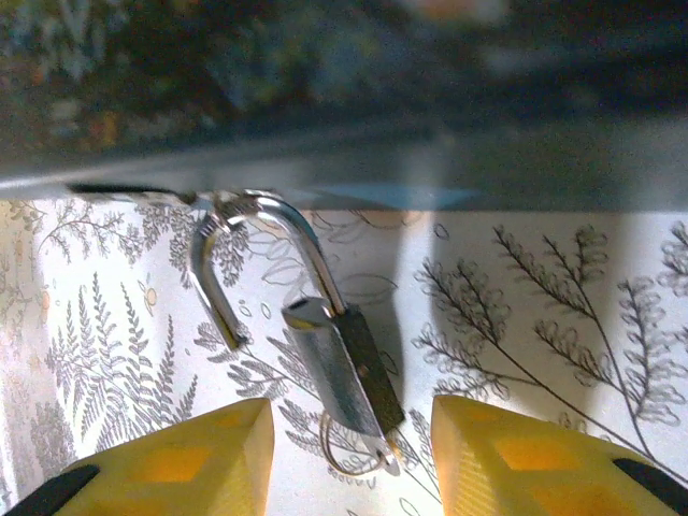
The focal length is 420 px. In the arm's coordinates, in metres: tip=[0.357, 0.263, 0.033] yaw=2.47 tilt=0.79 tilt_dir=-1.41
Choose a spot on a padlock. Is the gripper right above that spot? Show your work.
Padlock: pixel (330, 332)
Going straight down, the gripper lands at: (373, 408)
Error right in the picture ≈ -0.006 m
Error up in the picture ≈ 0.018 m
Picture right, in the arm's axes = (cos(yaw), sin(yaw)) = (cos(2.47), sin(2.47)) = (-0.783, 0.622)
Picture up, in the arm's axes = (-sin(yaw), cos(yaw)) = (-0.622, -0.783)
Move = error right * picture right + error up * picture up = -0.006 * (-0.783, 0.622) + 0.018 * (-0.622, -0.783) = (-0.006, -0.018) m
Goal = tip + move = (0.357, 0.263) + (-0.006, -0.018) = (0.351, 0.245) m
Length of the move = sqrt((-0.006)^2 + (-0.018)^2) = 0.019 m
Lined up (within 0.02 m)? 0.019 < 0.02, so yes
